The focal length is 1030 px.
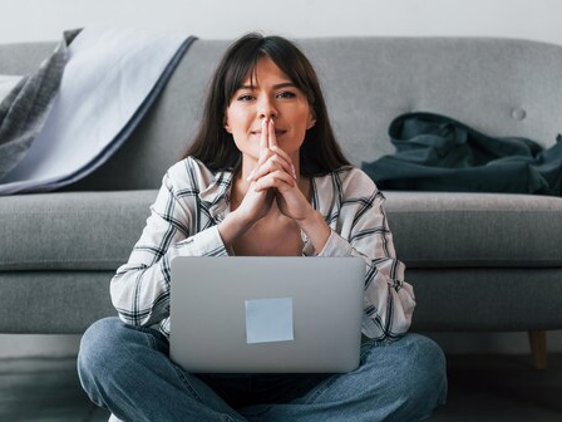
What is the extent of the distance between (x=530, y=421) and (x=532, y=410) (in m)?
0.10

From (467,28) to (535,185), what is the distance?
73 cm

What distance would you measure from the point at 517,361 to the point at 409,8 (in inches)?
41.0

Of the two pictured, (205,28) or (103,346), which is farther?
(205,28)

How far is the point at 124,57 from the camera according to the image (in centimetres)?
269

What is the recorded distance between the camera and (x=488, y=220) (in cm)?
217

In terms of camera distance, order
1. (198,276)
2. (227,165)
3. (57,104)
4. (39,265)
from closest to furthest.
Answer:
(198,276)
(227,165)
(39,265)
(57,104)

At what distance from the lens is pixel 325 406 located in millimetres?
1612

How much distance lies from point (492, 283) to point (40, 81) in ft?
4.06

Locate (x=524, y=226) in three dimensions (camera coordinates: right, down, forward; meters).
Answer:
(0.51, 0.03, 2.17)

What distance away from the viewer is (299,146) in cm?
176

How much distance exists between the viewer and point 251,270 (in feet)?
4.94

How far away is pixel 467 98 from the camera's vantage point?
273cm

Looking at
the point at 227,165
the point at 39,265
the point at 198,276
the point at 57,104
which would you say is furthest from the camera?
the point at 57,104

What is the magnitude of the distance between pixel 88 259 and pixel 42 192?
1.24 feet

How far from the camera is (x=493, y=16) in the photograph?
2.98 meters

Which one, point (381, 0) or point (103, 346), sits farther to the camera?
point (381, 0)

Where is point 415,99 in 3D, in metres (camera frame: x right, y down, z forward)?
(0.36, -0.29, 2.73)

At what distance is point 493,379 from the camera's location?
104 inches

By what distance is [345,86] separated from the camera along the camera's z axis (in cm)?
273

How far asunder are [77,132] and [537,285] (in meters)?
1.19

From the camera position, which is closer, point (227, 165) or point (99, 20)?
point (227, 165)

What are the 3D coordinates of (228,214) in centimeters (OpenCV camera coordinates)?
(-9, 1, 172)
